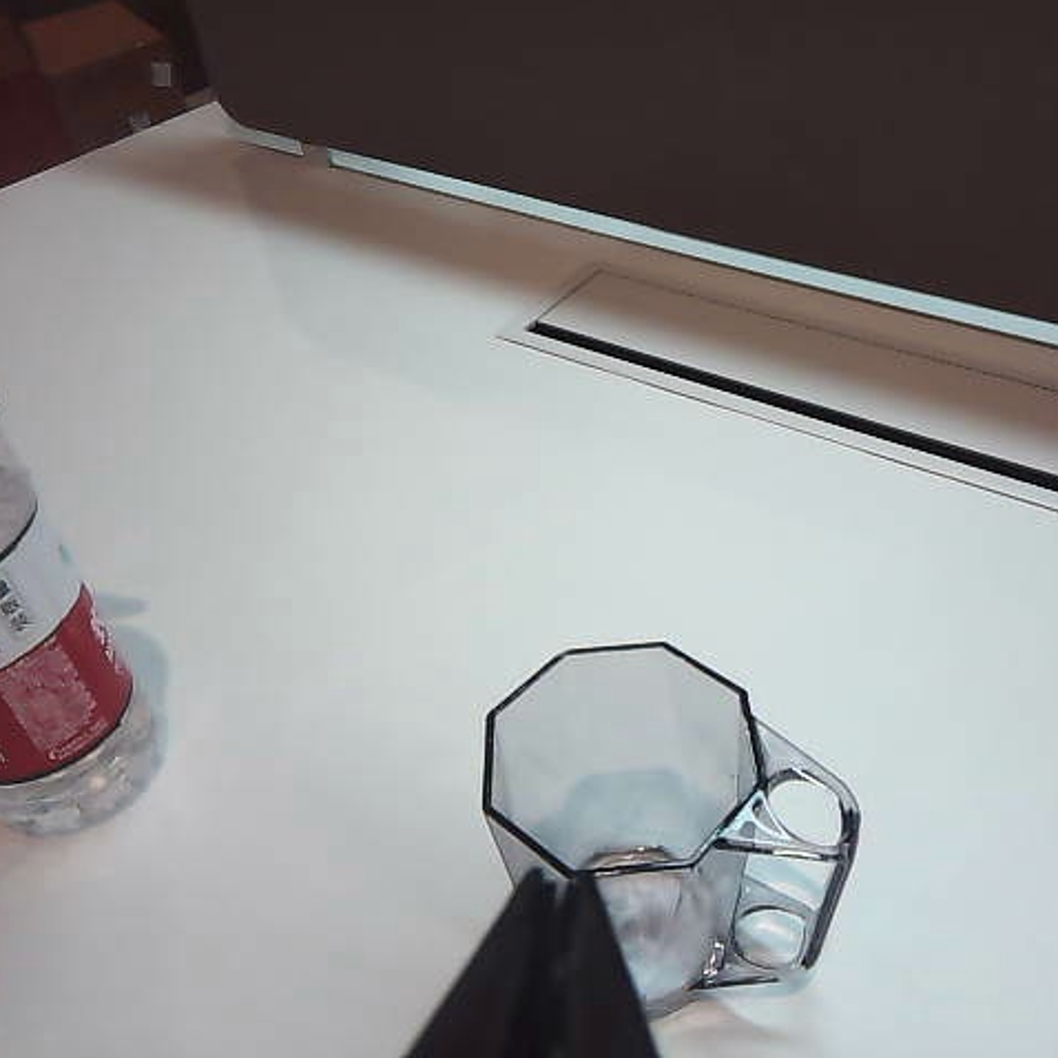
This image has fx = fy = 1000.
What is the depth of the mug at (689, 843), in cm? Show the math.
Actual size ≈ 12.9 cm
Edges: (526, 683), (812, 963)
Size in pixels = √((812 - 526)² + (963 - 683)²) = 400 px
Distance from the camera = focal length · actual size / size in pixels = 1000 · 12.9 / 400 = 32.2 cm
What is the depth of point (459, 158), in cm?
77.3
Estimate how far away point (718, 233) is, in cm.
69.5
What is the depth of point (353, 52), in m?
0.758
